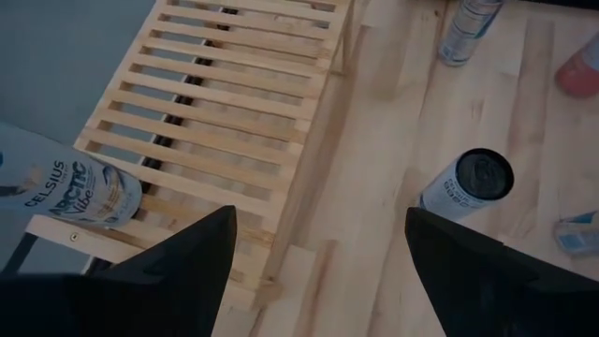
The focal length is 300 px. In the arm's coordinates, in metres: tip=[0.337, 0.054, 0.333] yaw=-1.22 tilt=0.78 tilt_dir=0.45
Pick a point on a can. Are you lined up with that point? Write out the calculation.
Can: pixel (474, 182)
Going straight down, the gripper lands at: (335, 286)
Error right in the picture: about 0.140 m
Error up in the picture: about 0.084 m
Picture right, in the arm's axes = (cos(yaw), sin(yaw)) = (cos(-1.22), sin(-1.22)) = (0.344, -0.939)
Picture up, in the arm's axes = (-sin(yaw), cos(yaw)) = (0.939, 0.344)
Move = error right * picture right + error up * picture up = 0.140 * (0.344, -0.939) + 0.084 * (0.939, 0.344) = (0.127, -0.103) m
Target = tip + move = (0.337, 0.054) + (0.127, -0.103) = (0.464, -0.049) m
Length of the move = sqrt(0.127^2 + (-0.103)^2) = 0.164 m
Lined up (within 0.02 m)? 0.164 >= 0.02, so no
